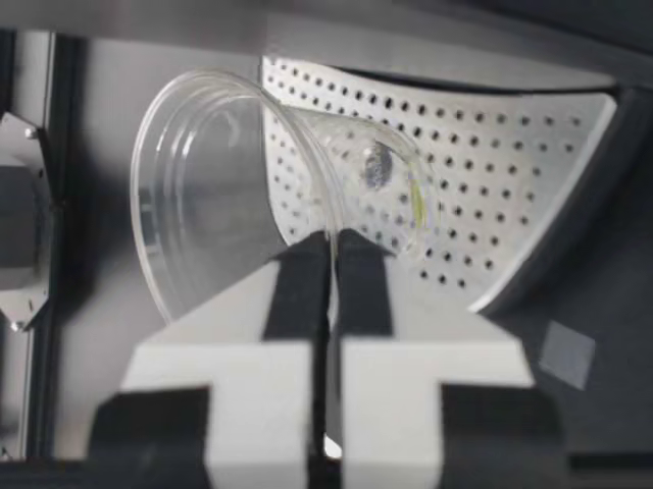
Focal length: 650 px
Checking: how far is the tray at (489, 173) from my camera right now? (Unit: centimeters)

23.5 cm or so.

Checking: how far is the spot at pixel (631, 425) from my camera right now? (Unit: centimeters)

22.9 cm or so.

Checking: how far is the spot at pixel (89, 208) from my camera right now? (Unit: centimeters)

57.6 cm or so.

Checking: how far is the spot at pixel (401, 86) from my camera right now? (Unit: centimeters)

26.3 cm or so.

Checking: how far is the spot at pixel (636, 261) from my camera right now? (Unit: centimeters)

22.7 cm or so.

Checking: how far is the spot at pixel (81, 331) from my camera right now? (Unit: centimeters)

59.7 cm or so.

